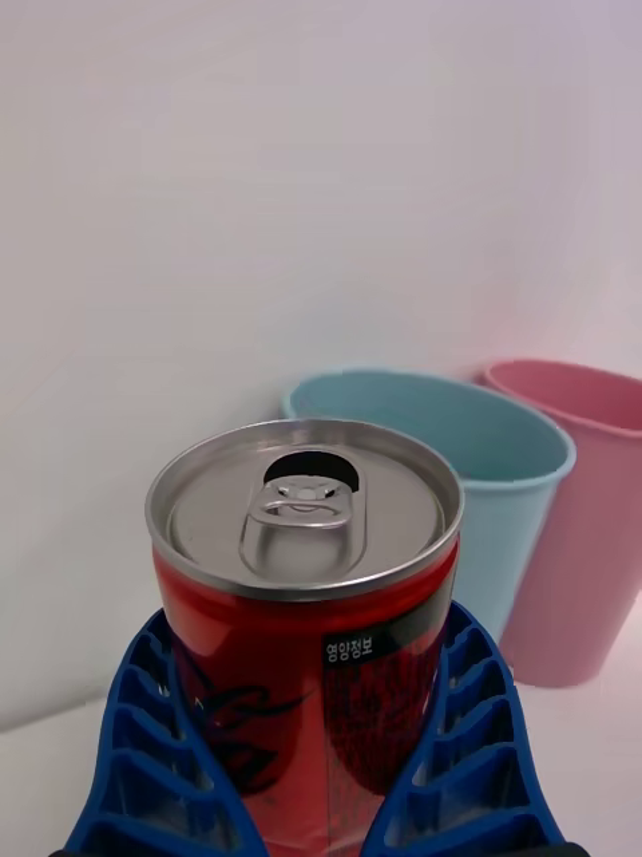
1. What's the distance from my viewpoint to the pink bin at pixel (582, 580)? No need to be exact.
Approx. 37 cm.
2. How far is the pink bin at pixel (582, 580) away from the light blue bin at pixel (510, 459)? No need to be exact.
Approx. 11 cm.
